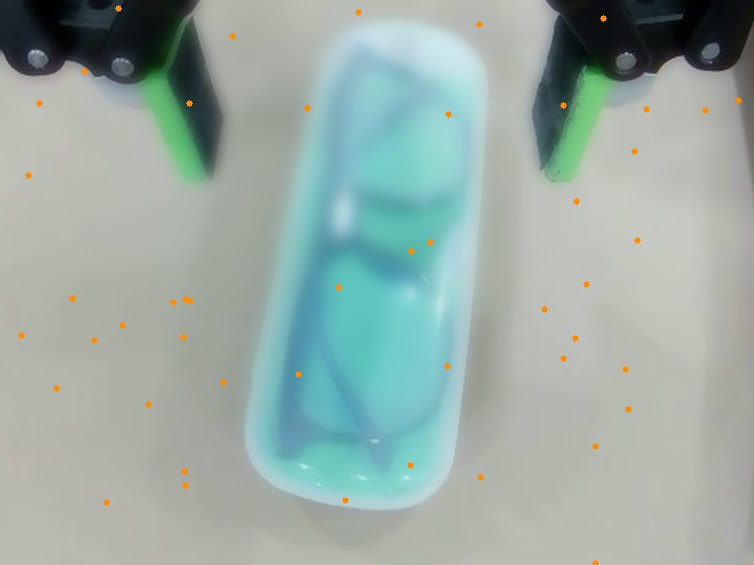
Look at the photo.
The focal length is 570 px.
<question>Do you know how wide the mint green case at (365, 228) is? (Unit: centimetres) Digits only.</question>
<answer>7</answer>
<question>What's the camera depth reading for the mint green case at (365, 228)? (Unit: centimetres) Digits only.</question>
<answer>19</answer>
